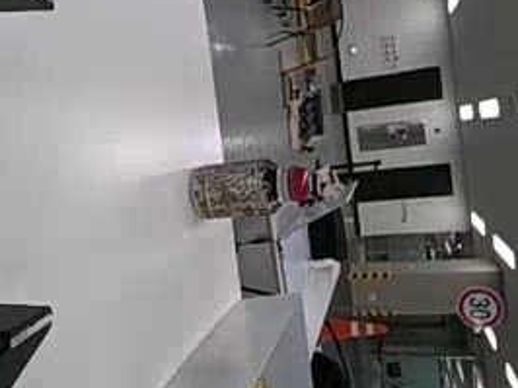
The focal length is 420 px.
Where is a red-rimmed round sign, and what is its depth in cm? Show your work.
Location: (481, 307)
Edge pixels: (481, 287), (481, 328)
Size in the image = 328 - 287 = 41 px
Real size: about 44.2 cm
Distance from the camera = focal length * real size / size in the image = 420 * 44.2 / 41 = 452.8 cm
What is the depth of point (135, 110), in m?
0.405
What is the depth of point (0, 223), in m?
0.252
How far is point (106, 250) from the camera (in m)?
0.342
